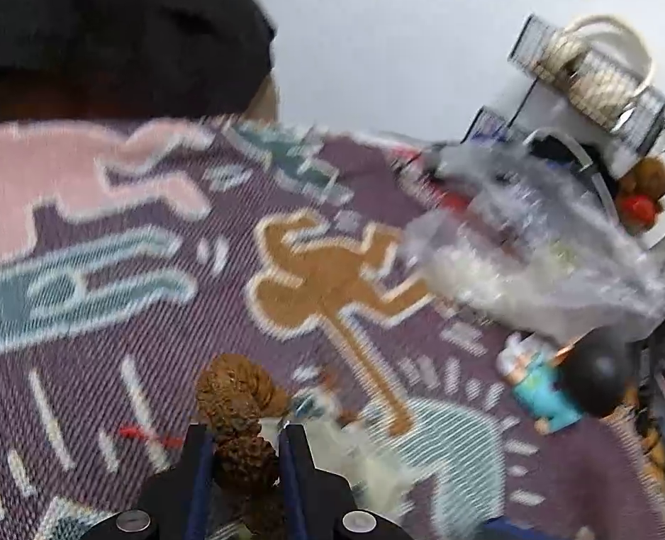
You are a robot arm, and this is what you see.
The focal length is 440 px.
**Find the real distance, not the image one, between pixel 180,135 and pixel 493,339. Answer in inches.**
12.3 in

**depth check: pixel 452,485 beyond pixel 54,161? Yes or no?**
no

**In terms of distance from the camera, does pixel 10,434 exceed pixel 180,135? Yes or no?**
no

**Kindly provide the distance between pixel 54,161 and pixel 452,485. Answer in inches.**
13.6 in

